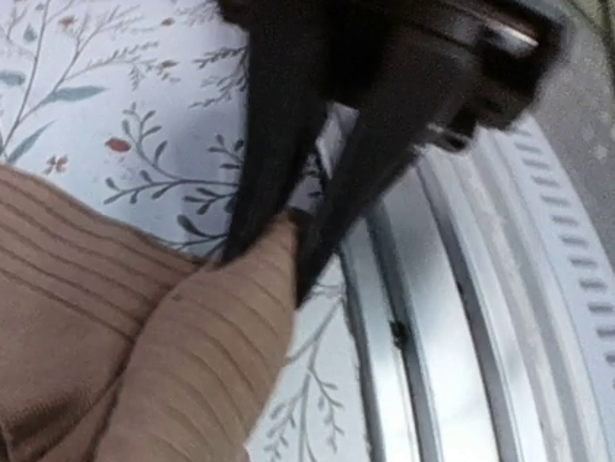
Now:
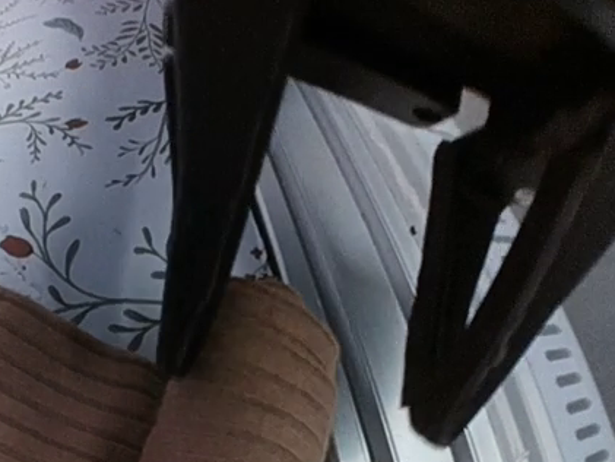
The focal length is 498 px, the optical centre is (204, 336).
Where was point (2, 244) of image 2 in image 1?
[107, 143]
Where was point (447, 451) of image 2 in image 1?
[462, 315]
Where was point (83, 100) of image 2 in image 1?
[175, 47]
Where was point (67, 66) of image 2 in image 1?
[163, 23]
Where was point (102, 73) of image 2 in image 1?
[192, 28]
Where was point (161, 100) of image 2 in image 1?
[239, 47]
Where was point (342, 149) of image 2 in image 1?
hidden
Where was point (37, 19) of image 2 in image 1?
out of view
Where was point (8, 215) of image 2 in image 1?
[112, 124]
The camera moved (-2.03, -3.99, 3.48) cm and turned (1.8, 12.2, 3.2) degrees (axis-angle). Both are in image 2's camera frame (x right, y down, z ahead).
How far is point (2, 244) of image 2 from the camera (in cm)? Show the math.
Match in image 1: (107, 143)
Lens distortion: too large to triangulate
Depth by eye ≈ 13.9 cm
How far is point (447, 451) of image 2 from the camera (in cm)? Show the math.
Match in image 1: (462, 315)
Lens distortion: too large to triangulate
Depth by eye ≈ 13.4 cm
